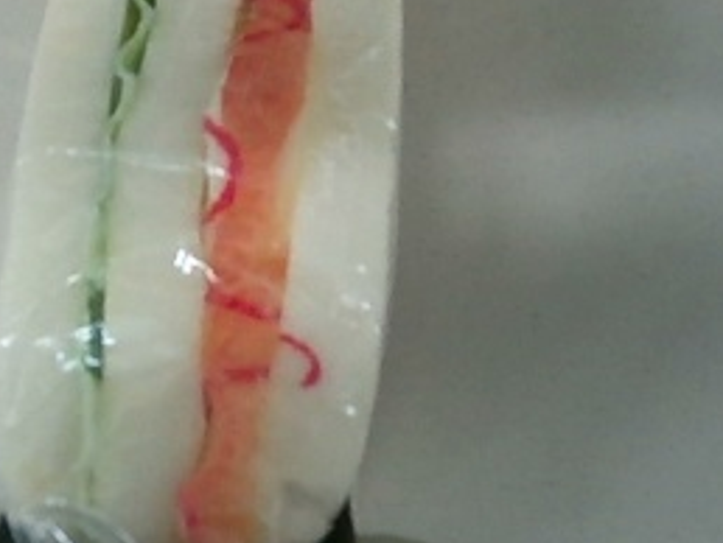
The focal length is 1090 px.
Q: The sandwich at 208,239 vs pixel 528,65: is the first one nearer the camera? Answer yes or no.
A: yes
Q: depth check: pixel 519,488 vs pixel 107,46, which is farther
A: pixel 519,488
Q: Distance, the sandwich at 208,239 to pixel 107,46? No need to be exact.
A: around 3 centimetres
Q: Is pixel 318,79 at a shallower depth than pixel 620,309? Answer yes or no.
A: yes
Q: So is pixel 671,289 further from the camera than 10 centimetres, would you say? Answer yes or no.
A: yes
